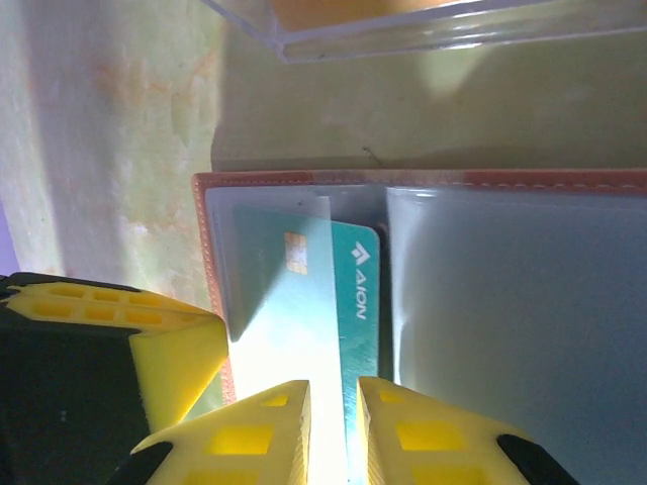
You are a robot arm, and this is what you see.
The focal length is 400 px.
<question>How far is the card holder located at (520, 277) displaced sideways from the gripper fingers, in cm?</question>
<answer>right 3.5 cm</answer>
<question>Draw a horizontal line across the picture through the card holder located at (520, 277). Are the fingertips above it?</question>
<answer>no</answer>
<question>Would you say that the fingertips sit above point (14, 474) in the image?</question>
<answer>yes</answer>
